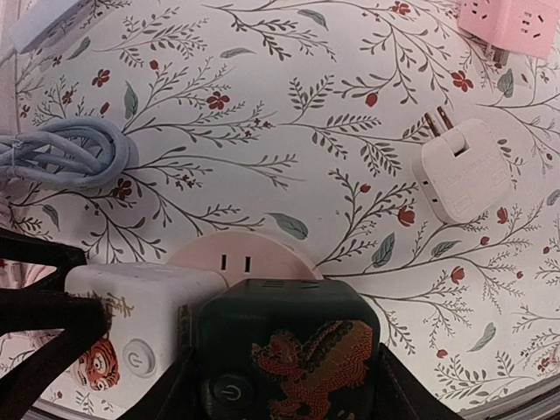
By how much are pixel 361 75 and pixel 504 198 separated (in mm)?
137

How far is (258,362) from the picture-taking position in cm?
7.7

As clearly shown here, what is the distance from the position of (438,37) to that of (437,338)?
0.225 m

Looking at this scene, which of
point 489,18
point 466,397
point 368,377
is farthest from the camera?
point 466,397

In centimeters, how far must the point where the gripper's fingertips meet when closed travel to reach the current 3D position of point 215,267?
7.2

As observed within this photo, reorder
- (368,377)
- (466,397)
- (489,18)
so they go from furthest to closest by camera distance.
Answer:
(466,397), (489,18), (368,377)

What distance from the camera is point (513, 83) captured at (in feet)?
0.597

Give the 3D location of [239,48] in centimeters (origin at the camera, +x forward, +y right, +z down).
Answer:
(18.9, -3.0, -11.3)

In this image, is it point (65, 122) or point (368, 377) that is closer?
point (368, 377)

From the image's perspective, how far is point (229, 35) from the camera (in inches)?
7.46

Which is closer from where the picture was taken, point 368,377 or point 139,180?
point 368,377

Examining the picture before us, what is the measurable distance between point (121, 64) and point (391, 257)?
0.791 ft

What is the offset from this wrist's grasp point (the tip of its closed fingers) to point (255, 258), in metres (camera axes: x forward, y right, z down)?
(0.056, -0.014, -0.027)

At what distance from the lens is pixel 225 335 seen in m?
0.078

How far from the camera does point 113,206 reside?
18.4cm

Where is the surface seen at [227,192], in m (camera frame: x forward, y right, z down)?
(0.182, -0.033, -0.010)

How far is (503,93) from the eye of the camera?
0.182 meters

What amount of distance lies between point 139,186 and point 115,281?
10.7 centimetres

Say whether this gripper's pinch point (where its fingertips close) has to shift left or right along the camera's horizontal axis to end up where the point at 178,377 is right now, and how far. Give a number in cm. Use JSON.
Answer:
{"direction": "left", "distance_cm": 2.9}

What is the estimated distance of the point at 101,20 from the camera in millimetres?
195

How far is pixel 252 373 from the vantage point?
0.252ft

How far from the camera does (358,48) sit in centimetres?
18.6

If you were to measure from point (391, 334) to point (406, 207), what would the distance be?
0.083m

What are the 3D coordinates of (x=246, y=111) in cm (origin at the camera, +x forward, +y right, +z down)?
(18.5, -2.3, -6.3)

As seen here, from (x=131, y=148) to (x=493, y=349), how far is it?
0.304 m

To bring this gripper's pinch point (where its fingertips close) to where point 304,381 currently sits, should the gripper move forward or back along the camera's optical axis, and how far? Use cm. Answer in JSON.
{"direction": "back", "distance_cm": 1.8}

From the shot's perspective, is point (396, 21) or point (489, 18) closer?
point (489, 18)
